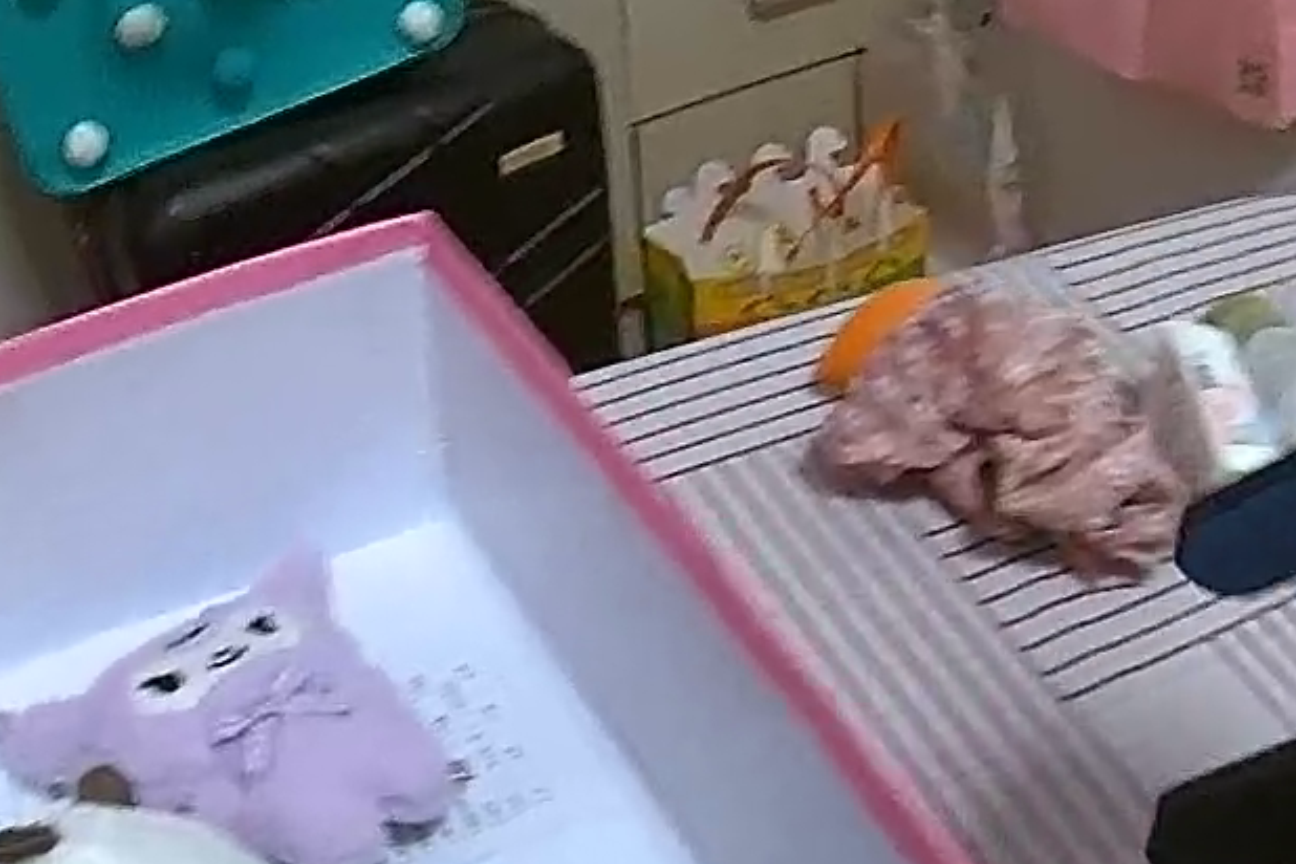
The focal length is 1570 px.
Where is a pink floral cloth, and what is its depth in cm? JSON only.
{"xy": [992, 407], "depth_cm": 44.3}
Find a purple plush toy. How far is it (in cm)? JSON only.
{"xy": [248, 720], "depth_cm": 38.0}
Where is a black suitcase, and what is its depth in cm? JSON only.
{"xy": [491, 133], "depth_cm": 99.8}
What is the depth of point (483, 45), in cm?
101.6
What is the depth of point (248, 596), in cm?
43.2
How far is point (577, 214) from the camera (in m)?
1.078
